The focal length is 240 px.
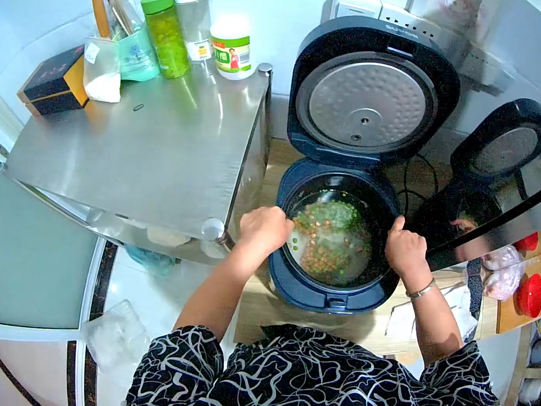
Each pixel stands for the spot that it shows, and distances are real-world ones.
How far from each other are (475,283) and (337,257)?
0.595 metres

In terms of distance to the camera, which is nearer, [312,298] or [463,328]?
[312,298]

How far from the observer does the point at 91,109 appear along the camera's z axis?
44.5cm

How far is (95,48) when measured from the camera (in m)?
0.344

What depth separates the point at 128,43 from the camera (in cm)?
36.9

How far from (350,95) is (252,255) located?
10.89 inches

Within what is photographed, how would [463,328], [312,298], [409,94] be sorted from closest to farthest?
[409,94] < [312,298] < [463,328]

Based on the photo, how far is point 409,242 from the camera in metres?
0.357

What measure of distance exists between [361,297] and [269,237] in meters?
0.205

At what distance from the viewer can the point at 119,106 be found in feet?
1.495

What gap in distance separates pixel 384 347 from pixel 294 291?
371 mm

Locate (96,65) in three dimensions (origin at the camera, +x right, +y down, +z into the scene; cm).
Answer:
(-39.8, -30.9, 37.6)

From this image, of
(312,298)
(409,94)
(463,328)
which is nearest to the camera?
(409,94)

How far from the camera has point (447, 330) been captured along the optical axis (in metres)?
0.263

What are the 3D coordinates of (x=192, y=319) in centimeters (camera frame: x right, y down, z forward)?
(-10.8, 16.2, 29.5)

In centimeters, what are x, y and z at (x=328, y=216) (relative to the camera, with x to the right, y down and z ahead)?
(13.1, 3.2, 54.0)

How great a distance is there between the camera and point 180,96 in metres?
0.496

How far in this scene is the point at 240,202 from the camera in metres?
0.722

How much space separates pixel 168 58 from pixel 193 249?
0.694m

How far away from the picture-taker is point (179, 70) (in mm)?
453

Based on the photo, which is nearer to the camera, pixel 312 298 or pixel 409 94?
pixel 409 94

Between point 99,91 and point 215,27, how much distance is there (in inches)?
12.29
